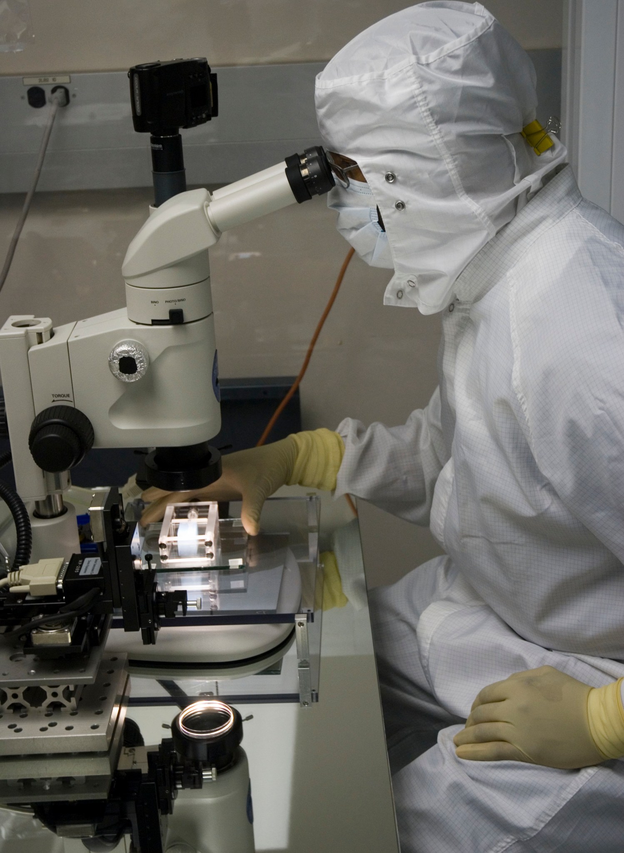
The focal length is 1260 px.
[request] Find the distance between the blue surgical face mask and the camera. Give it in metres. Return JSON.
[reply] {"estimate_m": 1.55}
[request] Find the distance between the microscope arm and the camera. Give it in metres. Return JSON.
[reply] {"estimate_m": 1.37}
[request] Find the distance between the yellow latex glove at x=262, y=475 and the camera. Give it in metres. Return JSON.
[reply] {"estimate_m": 1.75}
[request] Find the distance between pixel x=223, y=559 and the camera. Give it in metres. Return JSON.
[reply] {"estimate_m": 1.55}
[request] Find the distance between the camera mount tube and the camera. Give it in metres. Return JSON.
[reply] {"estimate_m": 1.50}
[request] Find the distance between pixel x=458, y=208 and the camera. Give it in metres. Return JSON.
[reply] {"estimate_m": 1.45}
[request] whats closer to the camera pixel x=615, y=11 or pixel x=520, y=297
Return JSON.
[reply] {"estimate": "pixel x=520, y=297"}
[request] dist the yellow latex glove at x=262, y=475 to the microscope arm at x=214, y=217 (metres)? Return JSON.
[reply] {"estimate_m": 0.48}
